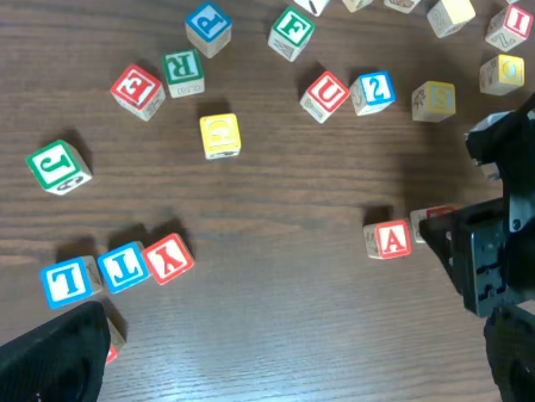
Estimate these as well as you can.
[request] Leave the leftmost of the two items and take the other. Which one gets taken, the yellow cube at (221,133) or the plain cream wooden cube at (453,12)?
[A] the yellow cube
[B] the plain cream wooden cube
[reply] B
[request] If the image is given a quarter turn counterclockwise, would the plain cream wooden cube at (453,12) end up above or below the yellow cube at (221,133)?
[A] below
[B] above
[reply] B
